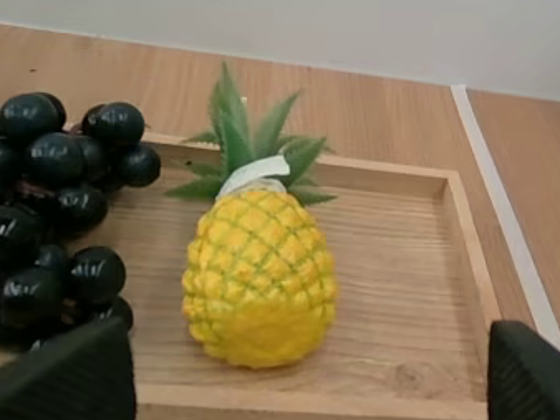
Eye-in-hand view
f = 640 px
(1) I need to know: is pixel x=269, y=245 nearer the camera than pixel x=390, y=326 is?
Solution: Yes
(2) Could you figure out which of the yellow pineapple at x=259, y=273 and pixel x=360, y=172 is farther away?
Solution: Pixel x=360, y=172
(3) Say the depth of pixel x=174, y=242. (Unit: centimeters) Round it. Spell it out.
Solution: Thirty-one centimetres
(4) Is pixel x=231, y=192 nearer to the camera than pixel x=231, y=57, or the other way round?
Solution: Pixel x=231, y=192
